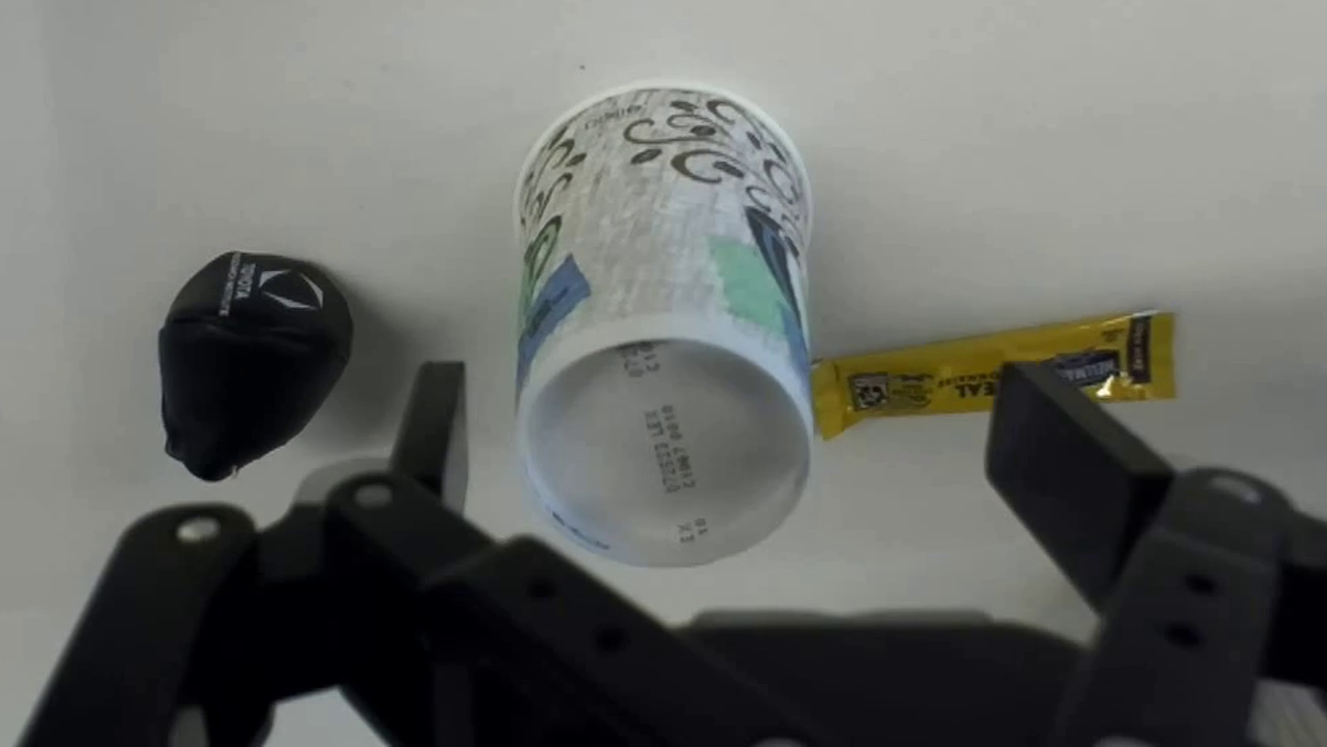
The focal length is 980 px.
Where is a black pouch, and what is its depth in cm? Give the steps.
Pixel: (255, 358)
Edges: (175, 459), (309, 263)
Apparent span = √((309 − 175)² + (459 − 263)²) = 237 px
Real span ≈ 6.9 cm
Distance from the camera = focal length × real span ÷ apparent span = 980 × 6.9 ÷ 237 = 28.5 cm
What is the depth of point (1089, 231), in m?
0.287
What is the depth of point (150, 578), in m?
0.100
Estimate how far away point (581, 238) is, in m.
0.223
